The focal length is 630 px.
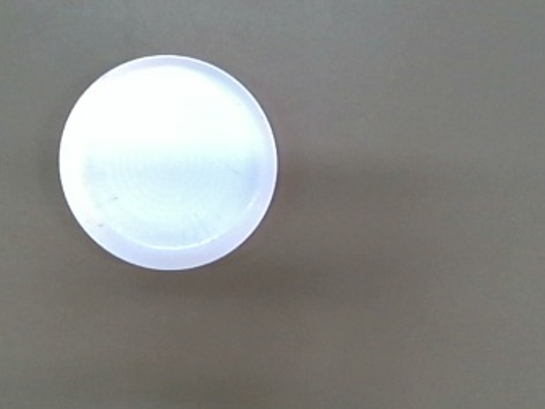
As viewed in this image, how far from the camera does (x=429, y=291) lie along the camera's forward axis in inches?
23.21

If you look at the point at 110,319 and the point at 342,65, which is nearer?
the point at 342,65

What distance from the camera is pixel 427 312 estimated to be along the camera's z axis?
59.4 cm

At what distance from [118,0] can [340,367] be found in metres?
0.387

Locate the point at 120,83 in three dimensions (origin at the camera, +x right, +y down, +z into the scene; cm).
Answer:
(-12.8, -10.2, 51.7)

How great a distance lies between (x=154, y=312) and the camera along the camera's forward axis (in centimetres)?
57.6

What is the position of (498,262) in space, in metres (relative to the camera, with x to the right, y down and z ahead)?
(0.204, 0.053, 0.588)

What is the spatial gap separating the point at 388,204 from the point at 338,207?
0.146 feet

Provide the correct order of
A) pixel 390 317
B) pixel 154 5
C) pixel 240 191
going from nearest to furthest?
pixel 154 5 → pixel 240 191 → pixel 390 317

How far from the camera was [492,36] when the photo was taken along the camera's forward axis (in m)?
0.540

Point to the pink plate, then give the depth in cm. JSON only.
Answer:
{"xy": [167, 162], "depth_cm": 54.1}

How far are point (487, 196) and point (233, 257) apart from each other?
0.232 meters

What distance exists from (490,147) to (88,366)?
0.418 metres

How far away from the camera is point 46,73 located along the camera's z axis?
0.519m

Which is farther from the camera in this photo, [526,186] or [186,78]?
[526,186]

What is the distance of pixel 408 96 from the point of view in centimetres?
54.6

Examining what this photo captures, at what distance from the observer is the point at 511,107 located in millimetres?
555

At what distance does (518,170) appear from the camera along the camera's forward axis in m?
0.569
